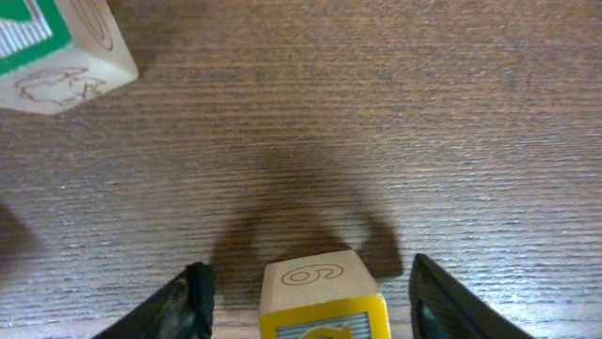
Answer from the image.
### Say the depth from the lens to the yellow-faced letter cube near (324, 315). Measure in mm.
71

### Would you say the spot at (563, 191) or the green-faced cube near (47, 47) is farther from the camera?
spot at (563, 191)

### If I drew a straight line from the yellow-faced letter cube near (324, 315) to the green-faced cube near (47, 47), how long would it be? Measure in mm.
88

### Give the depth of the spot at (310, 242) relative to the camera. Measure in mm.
104

